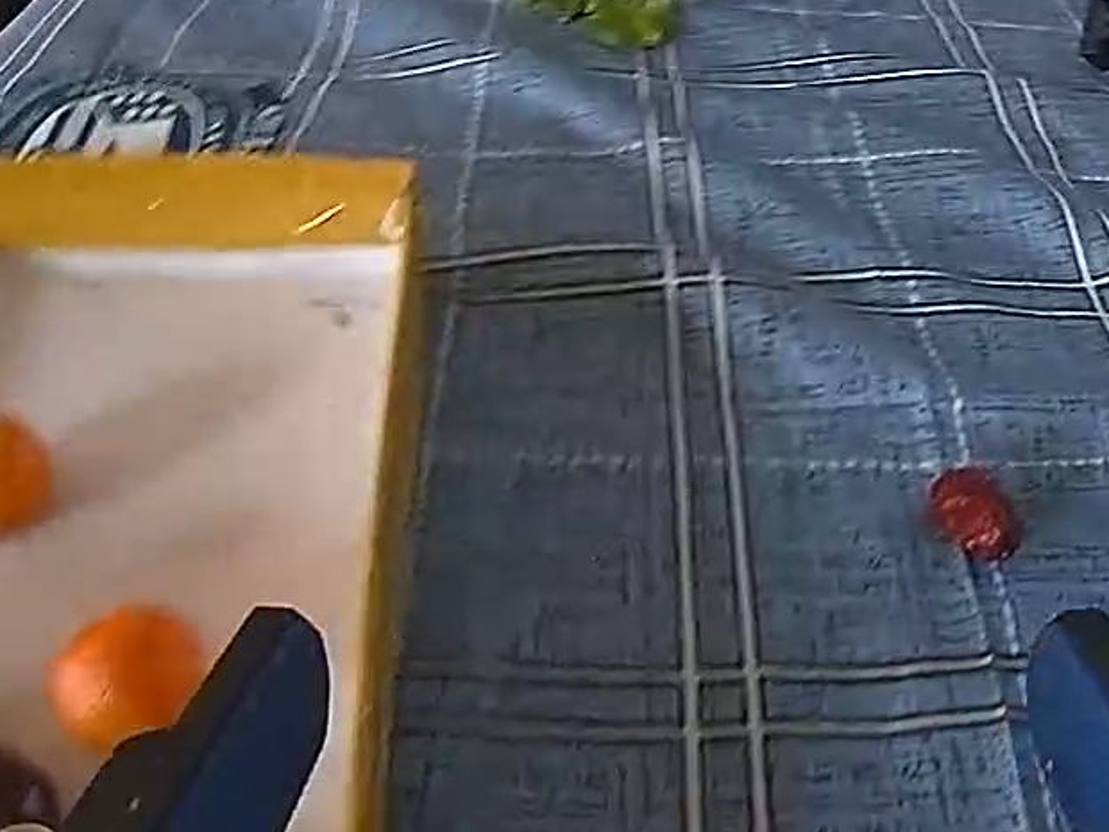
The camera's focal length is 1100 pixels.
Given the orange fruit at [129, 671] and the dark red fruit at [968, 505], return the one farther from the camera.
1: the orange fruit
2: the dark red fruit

2

